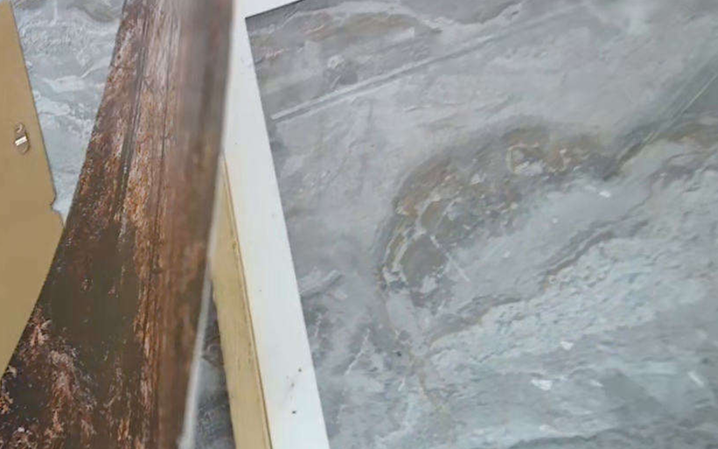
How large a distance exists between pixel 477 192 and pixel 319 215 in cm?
7.5

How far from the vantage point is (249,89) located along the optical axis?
34.7 cm

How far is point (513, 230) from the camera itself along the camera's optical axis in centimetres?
31.5

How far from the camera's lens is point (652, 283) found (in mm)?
307

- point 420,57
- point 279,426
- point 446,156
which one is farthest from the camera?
point 420,57

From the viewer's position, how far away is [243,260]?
0.308 m

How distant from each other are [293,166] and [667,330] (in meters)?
0.175

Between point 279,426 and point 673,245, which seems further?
point 673,245

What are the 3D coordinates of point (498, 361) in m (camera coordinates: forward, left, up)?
(0.293, -0.057, -0.057)

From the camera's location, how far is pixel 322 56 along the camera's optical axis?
1.160 feet

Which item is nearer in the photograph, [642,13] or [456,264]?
[456,264]

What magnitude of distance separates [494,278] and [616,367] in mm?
56

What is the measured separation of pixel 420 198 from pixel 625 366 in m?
0.107

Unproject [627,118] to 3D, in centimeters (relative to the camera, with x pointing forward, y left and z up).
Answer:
(33.6, -11.7, 4.5)

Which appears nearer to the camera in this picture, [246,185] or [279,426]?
[279,426]

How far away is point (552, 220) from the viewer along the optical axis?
0.317m

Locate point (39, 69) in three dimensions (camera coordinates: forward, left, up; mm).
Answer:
(356, 209, 99)

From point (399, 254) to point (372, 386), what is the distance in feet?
0.204

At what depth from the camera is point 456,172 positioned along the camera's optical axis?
32.7 cm

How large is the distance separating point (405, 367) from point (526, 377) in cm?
4.9

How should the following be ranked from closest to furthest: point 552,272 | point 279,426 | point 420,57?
point 279,426
point 552,272
point 420,57

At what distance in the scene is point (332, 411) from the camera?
284 mm

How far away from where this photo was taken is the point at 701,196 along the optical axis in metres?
0.321
